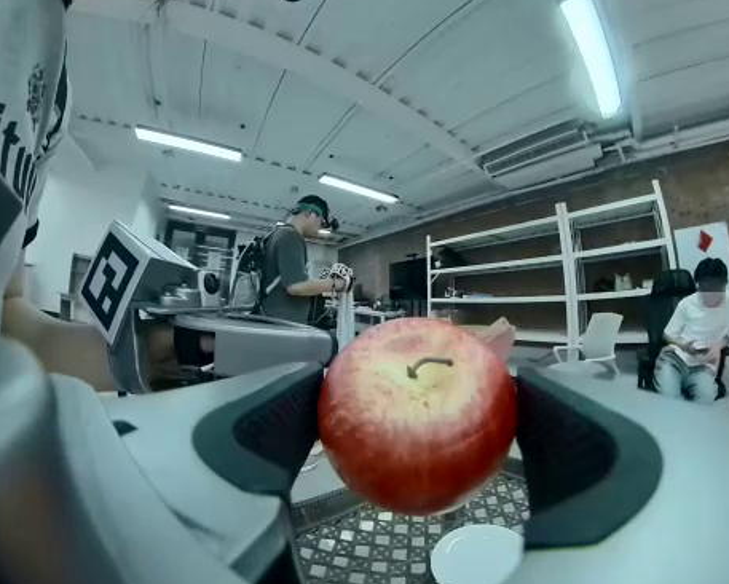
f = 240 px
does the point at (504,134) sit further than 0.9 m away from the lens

Yep.

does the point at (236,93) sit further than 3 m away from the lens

Nope.

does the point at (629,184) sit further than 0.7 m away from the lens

Yep.

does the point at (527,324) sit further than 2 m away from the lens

Yep.

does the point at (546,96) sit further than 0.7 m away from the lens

Yep.

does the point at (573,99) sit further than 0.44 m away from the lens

Yep.

